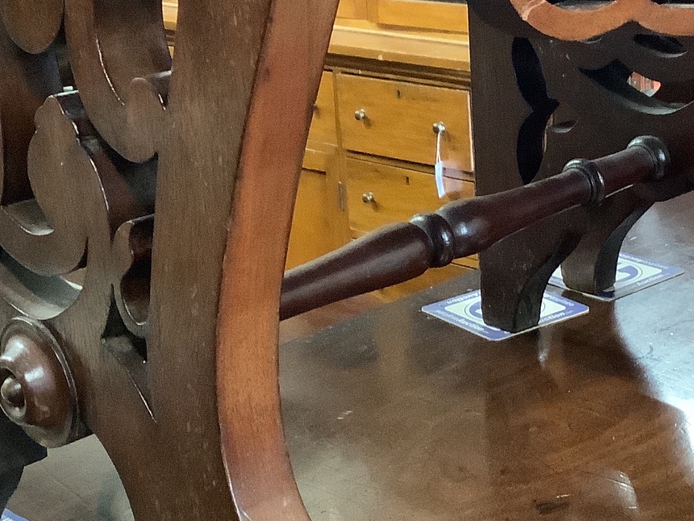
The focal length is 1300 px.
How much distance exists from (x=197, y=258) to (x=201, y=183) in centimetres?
3

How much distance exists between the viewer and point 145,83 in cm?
48

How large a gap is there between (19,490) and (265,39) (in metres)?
0.50

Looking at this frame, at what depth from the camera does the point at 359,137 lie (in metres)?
2.77

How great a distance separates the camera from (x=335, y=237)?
9.65ft

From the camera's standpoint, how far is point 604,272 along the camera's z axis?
1068mm

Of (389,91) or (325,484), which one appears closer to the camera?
(325,484)

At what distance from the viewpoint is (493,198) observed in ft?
2.80

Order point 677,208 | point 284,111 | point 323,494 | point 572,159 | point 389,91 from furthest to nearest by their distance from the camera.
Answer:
point 389,91
point 677,208
point 572,159
point 323,494
point 284,111

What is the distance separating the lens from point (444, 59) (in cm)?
251

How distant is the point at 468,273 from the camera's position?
1.18 metres

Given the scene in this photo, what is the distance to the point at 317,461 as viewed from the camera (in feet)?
2.73

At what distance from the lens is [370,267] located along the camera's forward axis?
0.81 meters

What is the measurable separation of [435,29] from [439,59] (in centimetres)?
16

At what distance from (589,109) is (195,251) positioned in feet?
1.76

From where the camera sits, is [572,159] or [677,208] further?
[677,208]

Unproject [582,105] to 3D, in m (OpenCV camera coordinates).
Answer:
(0.17, -0.11, 0.94)

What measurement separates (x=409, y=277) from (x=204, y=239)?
1.28 feet

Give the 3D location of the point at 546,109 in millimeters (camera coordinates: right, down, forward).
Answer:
(149, -113, 965)

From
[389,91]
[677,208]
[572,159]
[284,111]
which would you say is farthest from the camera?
[389,91]

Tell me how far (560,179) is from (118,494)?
0.35 meters

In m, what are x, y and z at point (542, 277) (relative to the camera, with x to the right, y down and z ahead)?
(0.15, 0.01, 1.00)
